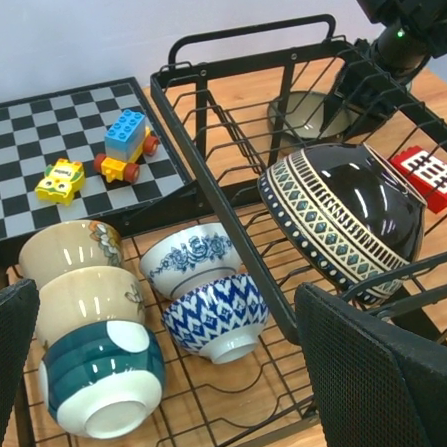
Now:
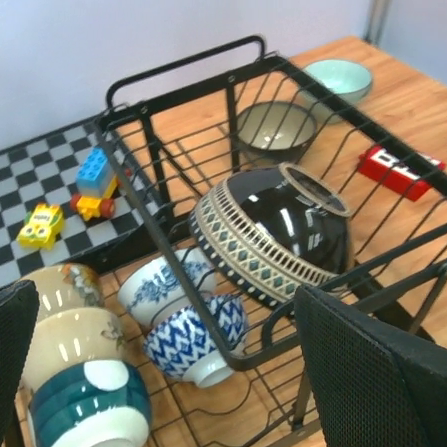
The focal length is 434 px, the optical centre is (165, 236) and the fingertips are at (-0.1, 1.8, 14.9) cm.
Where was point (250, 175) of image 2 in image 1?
[327, 150]
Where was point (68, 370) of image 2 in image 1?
[88, 327]
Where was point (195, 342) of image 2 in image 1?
[221, 316]
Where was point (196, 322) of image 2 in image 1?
[225, 296]
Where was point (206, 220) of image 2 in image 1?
[283, 187]
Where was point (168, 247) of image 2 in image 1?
[231, 211]
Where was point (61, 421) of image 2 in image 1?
[79, 376]
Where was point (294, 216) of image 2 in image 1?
[369, 197]
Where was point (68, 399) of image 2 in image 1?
[86, 356]
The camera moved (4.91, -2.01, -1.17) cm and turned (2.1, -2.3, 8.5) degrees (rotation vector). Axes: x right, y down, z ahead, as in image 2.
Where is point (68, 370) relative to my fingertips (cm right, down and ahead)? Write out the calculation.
In image 1: (88, 327)
Lens distortion: small
Corrected for the turn = (88, 327) rotated by (-2.1, 2.3, -8.5) degrees = (121, 352)
Disparity in x = 121 - 68 = 53 px
Pixels from centre = 121 - 165 = -44 px
Depth = (focal length · move right - pixels from centre · move ahead) / disparity = (434 · 4.91 - (-44) · (-1.17)) / 53 = (2130.94 - 51.48) / 53 = 2079.46 / 53 = 39.2 cm
Right of the camera = (x - centre x) · depth / focal length = (68 - 165) · 39.2 / 434 = -8.8 cm
Down from the camera = (y - centre y) · depth / focal length = (370 - 236) · 39.2 / 434 = 12.1 cm
From the fingertips = (right, down, depth) - fingertips = (-8.8, 12.1, 39.2) - (-0.1, 1.8, 14.9) = (-8.7, 10.3, 24.3) cm
Between the fingers? no
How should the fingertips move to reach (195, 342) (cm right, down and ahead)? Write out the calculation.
In image 1: (221, 316)
Lens distortion: small
Corrected for the turn = (221, 316) rotated by (-2.1, 2.3, -8.5) degrees = (252, 322)
Disparity in x = 252 - 195 = 57 px
Pixels from centre = 252 - 165 = 87 px
Depth = (focal length · move right - pixels from centre · move ahead) / disparity = (434 · 4.91 - 87 · (-1.17)) / 57 = (2130.94 - (-101.79)) / 57 = 2232.73 / 57 = 39.2 cm
Right of the camera = (x - centre x) · depth / focal length = (195 - 165) · 39.2 / 434 = 2.7 cm
Down from the camera = (y - centre y) · depth / focal length = (342 - 236) · 39.2 / 434 = 9.6 cm
From the fingertips = (right, down, depth) - fingertips = (2.7, 9.6, 39.2) - (-0.1, 1.8, 14.9) = (2.8, 7.8, 24.3) cm
Between the fingers? no
